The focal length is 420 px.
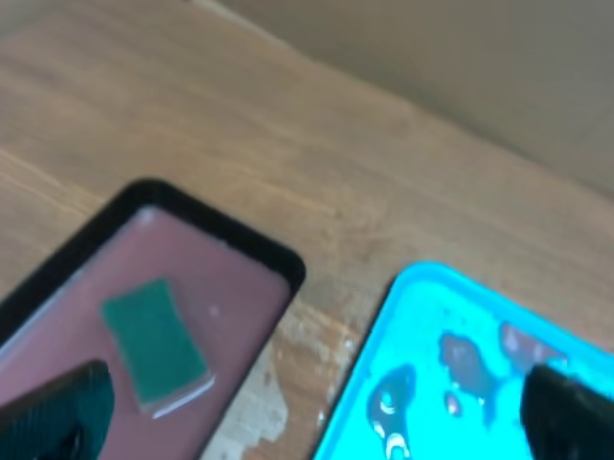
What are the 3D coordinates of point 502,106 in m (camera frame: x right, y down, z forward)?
(0.274, -0.174, 0.585)

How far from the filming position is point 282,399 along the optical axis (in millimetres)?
353

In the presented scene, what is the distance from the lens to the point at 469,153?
1.953 feet

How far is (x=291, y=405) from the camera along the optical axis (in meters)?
0.352

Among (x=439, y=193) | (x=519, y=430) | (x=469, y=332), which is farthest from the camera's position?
(x=439, y=193)

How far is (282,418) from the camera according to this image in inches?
13.56

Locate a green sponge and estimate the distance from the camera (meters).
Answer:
(155, 343), 0.328 meters

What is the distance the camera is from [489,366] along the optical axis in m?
0.405

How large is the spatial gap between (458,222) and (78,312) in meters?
0.414

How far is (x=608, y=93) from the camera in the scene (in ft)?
1.664

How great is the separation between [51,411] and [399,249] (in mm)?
423

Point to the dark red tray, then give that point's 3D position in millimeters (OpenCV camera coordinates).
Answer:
(55, 349), at (-197, 94, 335)

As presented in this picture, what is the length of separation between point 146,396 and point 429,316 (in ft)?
0.882

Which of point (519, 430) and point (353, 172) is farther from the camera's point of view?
point (353, 172)

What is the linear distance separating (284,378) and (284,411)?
2.7 cm

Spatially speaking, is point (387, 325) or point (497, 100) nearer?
point (387, 325)

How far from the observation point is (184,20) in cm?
63.6

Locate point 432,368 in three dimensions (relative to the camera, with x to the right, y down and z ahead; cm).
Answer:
(11.8, 13.0, 39.2)

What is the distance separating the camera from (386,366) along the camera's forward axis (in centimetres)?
38.4

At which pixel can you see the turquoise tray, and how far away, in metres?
(423, 310), 0.426 metres
